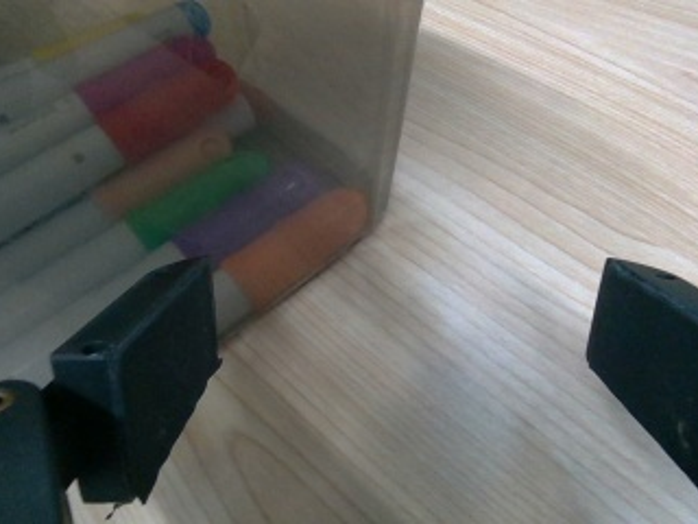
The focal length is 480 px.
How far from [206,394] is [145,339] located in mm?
65

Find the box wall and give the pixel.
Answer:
(352, 88)

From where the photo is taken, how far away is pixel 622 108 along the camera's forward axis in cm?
18.8

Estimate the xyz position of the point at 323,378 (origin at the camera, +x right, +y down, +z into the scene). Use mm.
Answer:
(-7, 32, 130)

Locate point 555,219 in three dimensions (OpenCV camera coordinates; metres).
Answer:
(0.069, -0.014, 0.157)

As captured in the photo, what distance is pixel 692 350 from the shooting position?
0.07m

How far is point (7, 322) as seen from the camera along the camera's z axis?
117 millimetres

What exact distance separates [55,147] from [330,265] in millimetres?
85

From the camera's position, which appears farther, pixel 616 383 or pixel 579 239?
pixel 579 239

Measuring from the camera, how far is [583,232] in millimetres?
153

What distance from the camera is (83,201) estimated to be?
0.14 m

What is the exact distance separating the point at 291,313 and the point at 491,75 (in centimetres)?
14.1

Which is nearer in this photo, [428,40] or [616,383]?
[616,383]

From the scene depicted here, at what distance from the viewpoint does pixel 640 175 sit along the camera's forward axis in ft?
0.55

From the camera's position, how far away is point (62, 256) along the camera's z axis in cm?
13.0

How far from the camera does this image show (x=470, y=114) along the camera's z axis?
0.19 m
